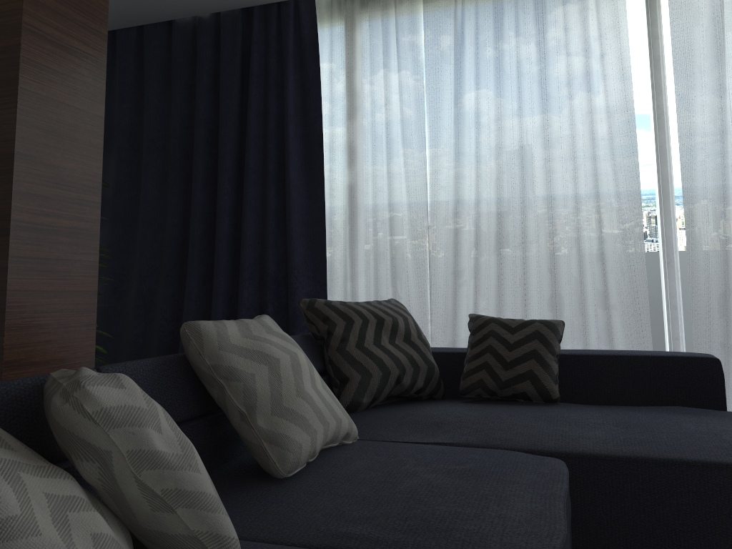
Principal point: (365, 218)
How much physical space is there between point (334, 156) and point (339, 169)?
0.08 m

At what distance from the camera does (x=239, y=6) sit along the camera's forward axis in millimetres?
3940

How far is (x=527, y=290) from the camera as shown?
3.33 m

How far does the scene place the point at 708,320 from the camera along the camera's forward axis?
9.95ft

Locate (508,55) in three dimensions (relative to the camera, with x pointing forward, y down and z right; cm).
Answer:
(354, -91, 80)

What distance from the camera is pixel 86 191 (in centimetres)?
265

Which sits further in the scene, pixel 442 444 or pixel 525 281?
pixel 525 281

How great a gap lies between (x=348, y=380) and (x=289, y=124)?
186 centimetres

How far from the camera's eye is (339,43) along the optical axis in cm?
388

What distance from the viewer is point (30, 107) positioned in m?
2.40

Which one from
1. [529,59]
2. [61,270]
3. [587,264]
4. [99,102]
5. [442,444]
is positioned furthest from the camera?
[529,59]

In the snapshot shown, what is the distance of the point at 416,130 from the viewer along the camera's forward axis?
363 cm

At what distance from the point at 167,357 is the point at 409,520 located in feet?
2.37

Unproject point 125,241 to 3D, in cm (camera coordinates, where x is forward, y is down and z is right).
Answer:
(410, 15, -156)

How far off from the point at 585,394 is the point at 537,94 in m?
1.62

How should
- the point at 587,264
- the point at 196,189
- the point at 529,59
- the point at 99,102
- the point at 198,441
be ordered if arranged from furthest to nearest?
the point at 196,189 → the point at 529,59 → the point at 587,264 → the point at 99,102 → the point at 198,441

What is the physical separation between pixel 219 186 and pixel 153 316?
933 millimetres

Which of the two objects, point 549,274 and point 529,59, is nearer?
point 549,274

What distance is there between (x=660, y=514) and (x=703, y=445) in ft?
0.81

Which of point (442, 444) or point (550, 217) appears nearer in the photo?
point (442, 444)

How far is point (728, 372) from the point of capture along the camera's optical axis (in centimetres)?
294

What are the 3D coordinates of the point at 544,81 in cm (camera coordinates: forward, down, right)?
(339, -74, 96)

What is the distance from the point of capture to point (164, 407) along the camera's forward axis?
152 cm
